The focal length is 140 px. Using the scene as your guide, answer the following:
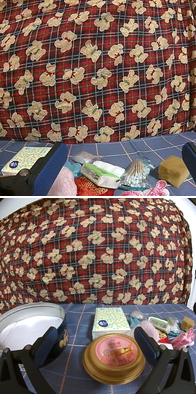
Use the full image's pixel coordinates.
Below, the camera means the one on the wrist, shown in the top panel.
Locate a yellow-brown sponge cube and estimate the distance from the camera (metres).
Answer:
(172, 171), 0.221 metres

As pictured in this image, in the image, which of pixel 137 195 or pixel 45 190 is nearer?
pixel 45 190

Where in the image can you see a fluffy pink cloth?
[60,187]

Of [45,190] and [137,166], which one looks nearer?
[45,190]

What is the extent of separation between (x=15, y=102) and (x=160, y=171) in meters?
0.501

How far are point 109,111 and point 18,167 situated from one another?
1.195 ft

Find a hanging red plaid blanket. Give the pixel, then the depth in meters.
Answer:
[77, 49], 0.458 meters

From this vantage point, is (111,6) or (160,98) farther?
(160,98)

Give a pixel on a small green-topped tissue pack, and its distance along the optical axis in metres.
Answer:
[99,175], 0.212 metres

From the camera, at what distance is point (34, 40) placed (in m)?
0.428

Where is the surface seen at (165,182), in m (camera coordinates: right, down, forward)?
(0.102, 0.137, 0.174)

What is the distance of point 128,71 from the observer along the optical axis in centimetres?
50.2

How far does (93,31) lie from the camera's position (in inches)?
17.87

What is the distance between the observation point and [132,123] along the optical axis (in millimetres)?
517

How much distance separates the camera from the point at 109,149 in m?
0.443

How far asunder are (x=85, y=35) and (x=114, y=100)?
0.255 metres

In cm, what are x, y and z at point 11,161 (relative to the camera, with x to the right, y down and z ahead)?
(-19.8, 13.3, 23.9)

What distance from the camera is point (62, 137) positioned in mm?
497

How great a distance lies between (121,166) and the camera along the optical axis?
32.6cm

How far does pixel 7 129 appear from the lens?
455 mm

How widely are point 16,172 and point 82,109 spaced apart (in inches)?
12.58
